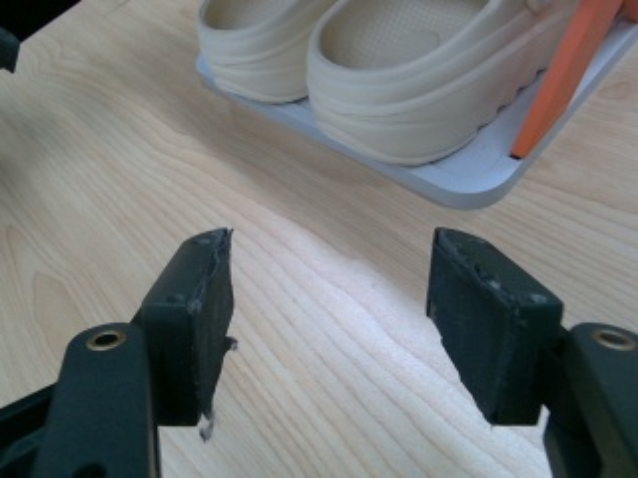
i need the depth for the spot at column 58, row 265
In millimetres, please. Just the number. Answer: 254
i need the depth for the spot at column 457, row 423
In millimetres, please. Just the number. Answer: 161
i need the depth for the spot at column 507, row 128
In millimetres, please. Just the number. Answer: 214
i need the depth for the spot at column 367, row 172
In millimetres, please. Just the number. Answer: 235
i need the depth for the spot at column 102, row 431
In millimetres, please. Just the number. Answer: 50
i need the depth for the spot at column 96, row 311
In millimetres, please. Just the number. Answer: 228
